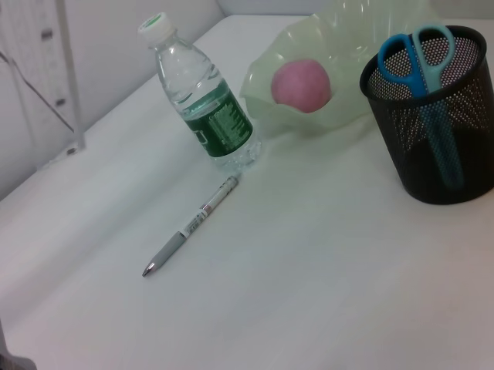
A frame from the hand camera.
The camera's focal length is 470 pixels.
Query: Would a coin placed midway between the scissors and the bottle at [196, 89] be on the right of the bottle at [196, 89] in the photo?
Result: yes
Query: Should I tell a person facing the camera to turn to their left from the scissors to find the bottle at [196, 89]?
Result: no
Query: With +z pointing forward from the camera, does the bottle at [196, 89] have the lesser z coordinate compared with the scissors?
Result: no
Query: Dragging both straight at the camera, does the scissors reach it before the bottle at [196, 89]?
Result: yes
